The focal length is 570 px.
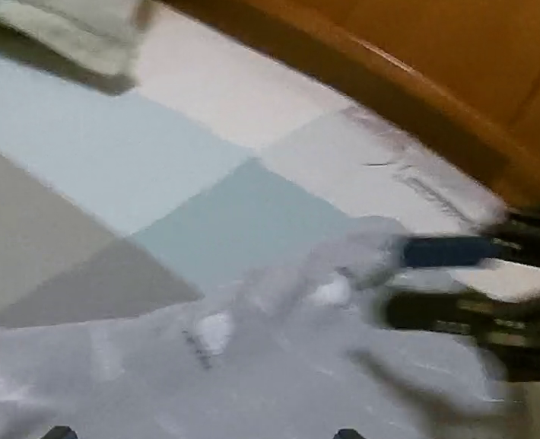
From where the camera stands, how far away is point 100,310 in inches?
9.20

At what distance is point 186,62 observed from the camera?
56.4 centimetres

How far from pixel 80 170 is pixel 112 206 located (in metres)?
0.037

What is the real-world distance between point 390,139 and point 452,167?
3.38 inches

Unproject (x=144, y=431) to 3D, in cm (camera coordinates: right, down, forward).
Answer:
(-4.4, 7.6, 18.9)

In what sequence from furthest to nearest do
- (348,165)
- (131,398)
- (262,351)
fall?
(348,165)
(262,351)
(131,398)

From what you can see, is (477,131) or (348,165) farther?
(477,131)

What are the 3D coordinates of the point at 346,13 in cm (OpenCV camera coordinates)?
(10.3, -27.1, 70.6)

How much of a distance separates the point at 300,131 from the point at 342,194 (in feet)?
0.331

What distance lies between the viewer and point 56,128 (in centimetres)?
34.8

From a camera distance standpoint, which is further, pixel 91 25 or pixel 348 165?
pixel 348 165

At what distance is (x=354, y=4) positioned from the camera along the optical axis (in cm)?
69.9

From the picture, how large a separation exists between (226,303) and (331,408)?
0.068 meters

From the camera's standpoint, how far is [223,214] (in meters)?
0.345

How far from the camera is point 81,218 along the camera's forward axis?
28.2 centimetres

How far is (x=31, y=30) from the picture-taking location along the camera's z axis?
1.292 feet

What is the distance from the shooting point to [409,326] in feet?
0.828
